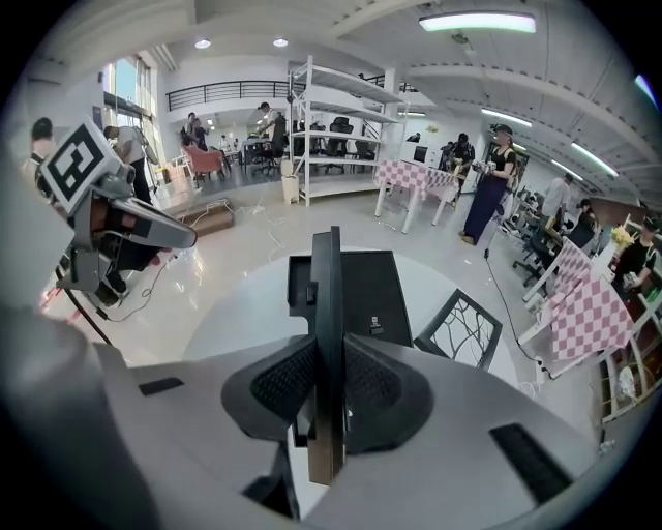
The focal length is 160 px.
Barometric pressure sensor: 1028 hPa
(1) Which lies at the greater depth: the point seen at column 327, row 301 or the surface at column 338, row 189?
Solution: The surface at column 338, row 189.
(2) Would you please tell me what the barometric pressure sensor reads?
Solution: The barometric pressure sensor reads 1028 hPa.
(3) Checking: how far is the surface at column 238, row 157 from my camera right now?
Solution: Approx. 12 ft.
(4) How far away from the viewer does the surface at column 331, row 151 sit?
Solution: Approx. 9 ft.
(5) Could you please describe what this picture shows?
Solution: A wide fisheye view shows a gripper holding a dark, thin upright object above a round white table, with people, shelves and checkered tablecloths in a bright, spacious room behind it.
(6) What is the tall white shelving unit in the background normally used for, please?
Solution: It is normally used for storing or displaying things.
(7) So how far away from us is the surface at column 340, row 154 in this picture?
Solution: Approx. 9 ft.
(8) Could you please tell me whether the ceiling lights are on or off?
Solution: They are on.
